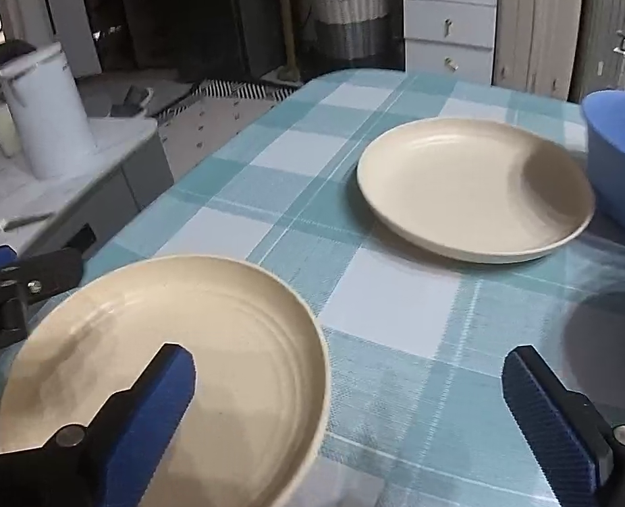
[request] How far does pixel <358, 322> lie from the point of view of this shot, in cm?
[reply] About 24.5 cm
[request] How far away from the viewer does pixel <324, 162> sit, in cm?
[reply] About 38.0 cm
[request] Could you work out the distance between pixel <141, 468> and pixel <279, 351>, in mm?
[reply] About 151 mm
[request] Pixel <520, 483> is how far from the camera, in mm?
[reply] About 161 mm
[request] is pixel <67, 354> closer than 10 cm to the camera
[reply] No
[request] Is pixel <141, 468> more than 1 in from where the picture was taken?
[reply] Yes
